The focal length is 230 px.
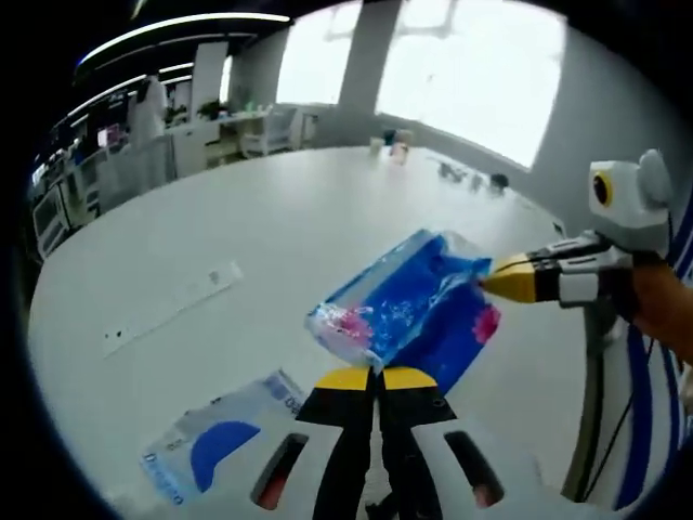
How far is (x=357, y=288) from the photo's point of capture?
0.161m

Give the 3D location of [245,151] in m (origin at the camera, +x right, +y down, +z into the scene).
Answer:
(-1.355, -1.279, 2.038)

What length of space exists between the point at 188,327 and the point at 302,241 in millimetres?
247

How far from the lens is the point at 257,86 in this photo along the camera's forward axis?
3.164 m

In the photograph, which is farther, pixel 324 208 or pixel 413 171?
pixel 413 171

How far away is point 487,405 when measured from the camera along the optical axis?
22.4 centimetres

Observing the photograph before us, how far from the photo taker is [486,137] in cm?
159.2

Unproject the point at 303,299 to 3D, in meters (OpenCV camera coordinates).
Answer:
(-0.089, 0.044, 0.307)

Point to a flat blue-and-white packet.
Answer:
[217,439]

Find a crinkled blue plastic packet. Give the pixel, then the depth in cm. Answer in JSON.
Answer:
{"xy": [406, 309], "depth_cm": 14.9}

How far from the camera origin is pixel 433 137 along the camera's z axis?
1.905 m

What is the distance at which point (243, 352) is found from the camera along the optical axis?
0.226m

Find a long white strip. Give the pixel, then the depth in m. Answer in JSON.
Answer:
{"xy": [173, 309], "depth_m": 0.235}

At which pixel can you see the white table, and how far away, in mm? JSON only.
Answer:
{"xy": [271, 228], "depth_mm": 419}

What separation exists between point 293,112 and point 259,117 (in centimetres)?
47.6

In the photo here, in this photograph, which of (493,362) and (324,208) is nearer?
(493,362)

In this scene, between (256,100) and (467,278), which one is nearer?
(467,278)

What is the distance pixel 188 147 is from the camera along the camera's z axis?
5.669 feet

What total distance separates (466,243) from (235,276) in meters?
0.314

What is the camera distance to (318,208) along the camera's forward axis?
0.507 metres

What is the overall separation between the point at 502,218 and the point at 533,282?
2.409ft
